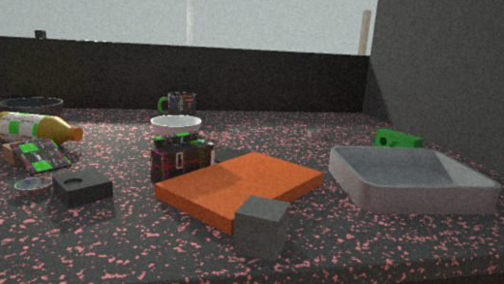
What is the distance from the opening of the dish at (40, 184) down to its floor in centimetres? 0.9
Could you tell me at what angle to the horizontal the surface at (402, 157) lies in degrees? 90
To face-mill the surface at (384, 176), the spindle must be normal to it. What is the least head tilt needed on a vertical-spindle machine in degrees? 0
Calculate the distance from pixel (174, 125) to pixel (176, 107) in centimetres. 10.8
